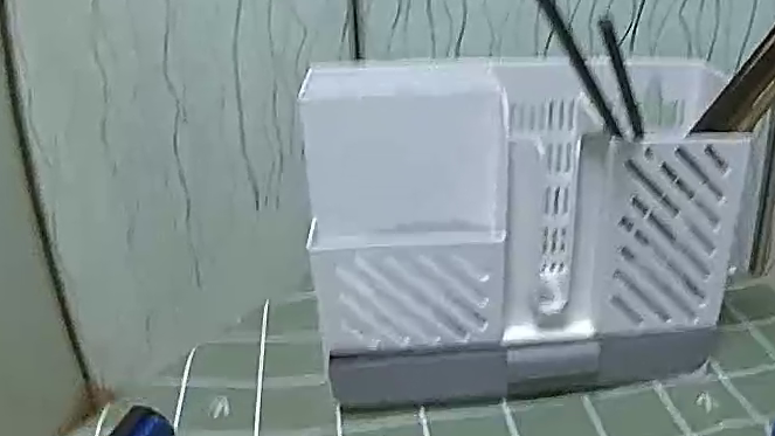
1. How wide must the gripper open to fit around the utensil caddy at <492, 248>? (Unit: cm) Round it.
24 centimeters
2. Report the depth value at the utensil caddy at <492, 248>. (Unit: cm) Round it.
About 38 centimeters from the camera.
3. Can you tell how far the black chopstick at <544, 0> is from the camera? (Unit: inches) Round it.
Its depth is about 12 inches.
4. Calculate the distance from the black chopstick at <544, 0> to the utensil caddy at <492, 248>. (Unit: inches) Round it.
The distance is about 5 inches.
